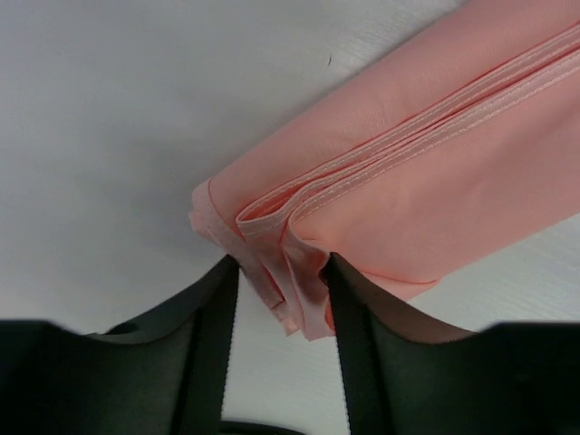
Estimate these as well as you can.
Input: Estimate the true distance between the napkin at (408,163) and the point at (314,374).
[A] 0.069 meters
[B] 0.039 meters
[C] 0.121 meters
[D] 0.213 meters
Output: C
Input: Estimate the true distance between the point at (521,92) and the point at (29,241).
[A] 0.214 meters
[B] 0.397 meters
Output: A
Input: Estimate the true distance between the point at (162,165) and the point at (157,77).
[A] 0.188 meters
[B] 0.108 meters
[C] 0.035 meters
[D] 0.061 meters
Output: C
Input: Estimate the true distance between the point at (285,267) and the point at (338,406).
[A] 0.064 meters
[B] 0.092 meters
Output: A
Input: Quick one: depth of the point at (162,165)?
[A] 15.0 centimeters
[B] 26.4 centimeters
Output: A
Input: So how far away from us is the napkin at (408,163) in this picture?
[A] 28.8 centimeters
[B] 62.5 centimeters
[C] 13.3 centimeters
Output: C
